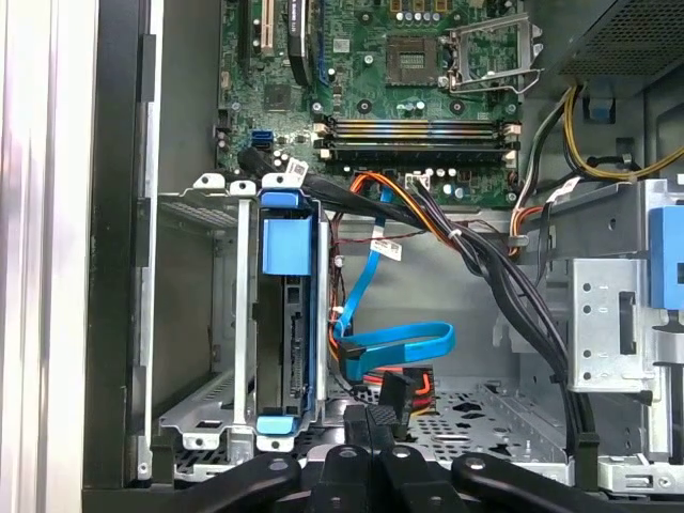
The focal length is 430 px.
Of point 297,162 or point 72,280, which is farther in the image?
point 72,280

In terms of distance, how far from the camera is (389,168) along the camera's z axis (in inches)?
13.36

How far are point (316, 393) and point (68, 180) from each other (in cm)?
31.1

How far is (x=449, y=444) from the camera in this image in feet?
0.777

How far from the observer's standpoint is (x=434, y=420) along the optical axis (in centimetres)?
27.6

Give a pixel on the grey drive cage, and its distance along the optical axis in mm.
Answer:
(198, 322), 316 mm

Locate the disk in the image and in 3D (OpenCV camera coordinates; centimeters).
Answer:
(286,342), at (-2.6, 3.9, 20.5)

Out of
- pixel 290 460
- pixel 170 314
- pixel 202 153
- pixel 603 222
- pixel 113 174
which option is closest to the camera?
pixel 290 460

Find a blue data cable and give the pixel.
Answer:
(401,342)

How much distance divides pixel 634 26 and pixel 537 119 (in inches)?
4.00

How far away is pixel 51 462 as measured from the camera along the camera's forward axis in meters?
0.181

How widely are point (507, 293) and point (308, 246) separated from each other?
0.389 feet

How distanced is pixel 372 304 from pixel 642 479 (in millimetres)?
213

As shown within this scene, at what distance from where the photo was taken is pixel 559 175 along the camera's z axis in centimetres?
34.9

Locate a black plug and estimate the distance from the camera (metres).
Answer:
(398, 388), 0.174 metres

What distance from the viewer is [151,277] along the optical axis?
0.192m

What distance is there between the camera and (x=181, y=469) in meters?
0.192

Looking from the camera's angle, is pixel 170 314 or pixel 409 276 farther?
pixel 409 276

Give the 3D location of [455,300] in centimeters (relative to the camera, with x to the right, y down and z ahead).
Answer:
(9.8, 3.2, 35.7)

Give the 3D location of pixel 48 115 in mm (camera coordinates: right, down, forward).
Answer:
(-260, -131, 373)

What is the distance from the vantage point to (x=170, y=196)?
0.206 metres
